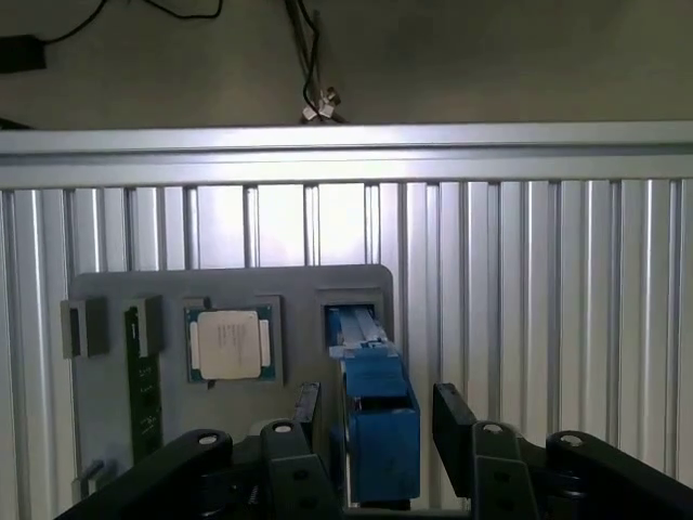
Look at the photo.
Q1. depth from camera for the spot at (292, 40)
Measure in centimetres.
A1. 107.8

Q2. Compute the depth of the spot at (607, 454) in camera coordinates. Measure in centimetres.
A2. 9.6

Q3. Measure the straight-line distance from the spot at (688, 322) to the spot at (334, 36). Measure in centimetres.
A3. 103.7

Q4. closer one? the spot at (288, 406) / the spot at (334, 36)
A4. spot at (288, 406)

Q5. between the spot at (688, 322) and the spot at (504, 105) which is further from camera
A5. spot at (504, 105)

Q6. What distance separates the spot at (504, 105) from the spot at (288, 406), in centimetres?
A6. 103.9

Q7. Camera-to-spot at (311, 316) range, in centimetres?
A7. 27.4

